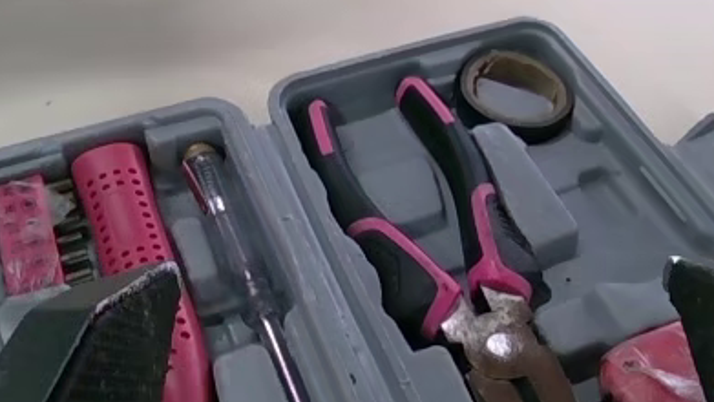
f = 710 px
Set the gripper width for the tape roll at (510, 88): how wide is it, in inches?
I'd say 1.8 inches.
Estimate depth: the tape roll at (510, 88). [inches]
Looks like 10.8 inches.
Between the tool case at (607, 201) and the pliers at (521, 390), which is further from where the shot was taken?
The farther one is the tool case.
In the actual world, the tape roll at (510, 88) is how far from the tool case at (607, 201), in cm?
Around 6.1 centimetres, point to point.
